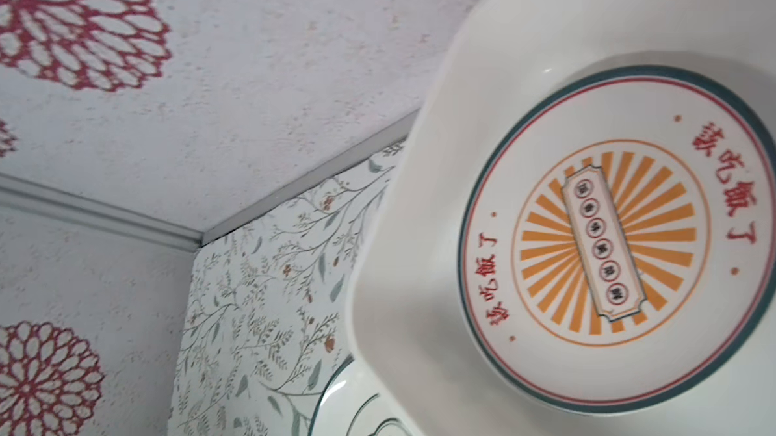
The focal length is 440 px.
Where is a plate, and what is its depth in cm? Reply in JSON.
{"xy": [626, 231], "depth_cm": 24.0}
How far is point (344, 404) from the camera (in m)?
0.385
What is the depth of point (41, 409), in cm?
60.4
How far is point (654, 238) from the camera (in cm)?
22.9
